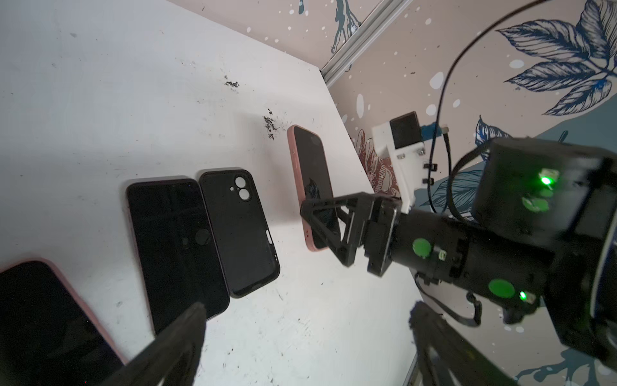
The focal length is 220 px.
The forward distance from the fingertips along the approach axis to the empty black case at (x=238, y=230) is 169 millimetres.
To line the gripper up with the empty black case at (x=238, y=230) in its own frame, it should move 86 millimetres to the left and 85 millimetres down.
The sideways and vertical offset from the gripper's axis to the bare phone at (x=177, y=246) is 134 millimetres to the left and 66 millimetres down.
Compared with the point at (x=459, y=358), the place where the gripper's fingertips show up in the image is higher.
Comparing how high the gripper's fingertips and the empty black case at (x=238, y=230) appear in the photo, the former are lower.
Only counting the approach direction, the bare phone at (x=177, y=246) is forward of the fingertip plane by 118 millimetres.
